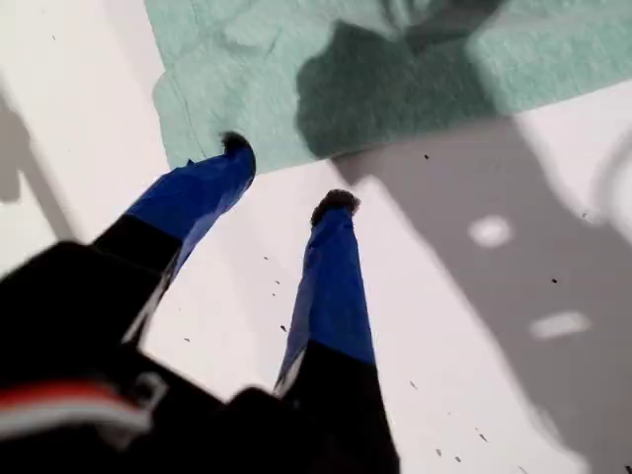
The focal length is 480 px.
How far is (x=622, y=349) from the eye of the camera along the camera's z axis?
0.161 metres

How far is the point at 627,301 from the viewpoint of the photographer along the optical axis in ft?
0.506

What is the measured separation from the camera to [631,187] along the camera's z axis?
5.57 inches

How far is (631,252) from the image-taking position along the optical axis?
0.485 feet

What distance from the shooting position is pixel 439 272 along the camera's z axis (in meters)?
0.184

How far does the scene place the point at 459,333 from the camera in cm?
19.1

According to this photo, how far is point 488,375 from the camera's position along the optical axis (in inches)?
7.55

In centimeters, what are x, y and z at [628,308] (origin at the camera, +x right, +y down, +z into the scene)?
(10.0, 2.3, 15.5)

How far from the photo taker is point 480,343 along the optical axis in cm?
18.8

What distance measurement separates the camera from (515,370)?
185 mm
